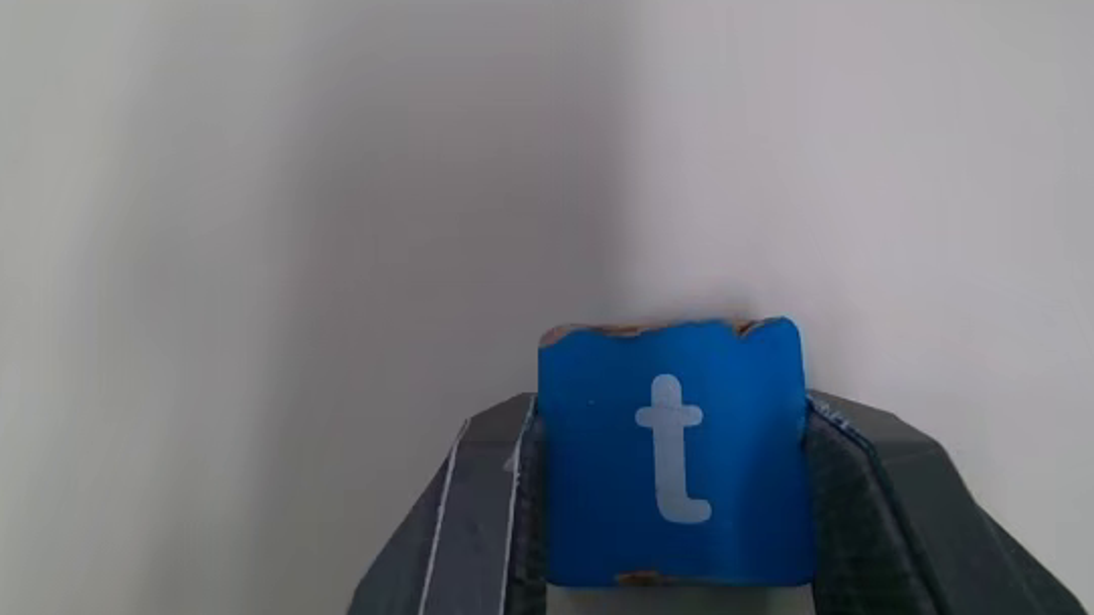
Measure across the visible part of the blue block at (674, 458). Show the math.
Actual size ≈ 3.0 cm
Edge pixels: (668, 325), (681, 582)
Size in the image = √((681 - 668)² + (582 - 325)²) = 257 px
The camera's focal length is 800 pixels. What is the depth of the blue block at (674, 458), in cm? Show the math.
Distance from the camera = focal length × actual size / size in the image = 800 × 3.0 / 257 = 9.3 cm
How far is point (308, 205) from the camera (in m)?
0.12
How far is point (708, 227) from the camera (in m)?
0.11
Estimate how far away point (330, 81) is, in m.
0.12
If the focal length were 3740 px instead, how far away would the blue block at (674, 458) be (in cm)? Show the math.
Distance from the camera = focal length × actual size / size in the image = 3740 × 3.0 / 257 = 43.7 cm
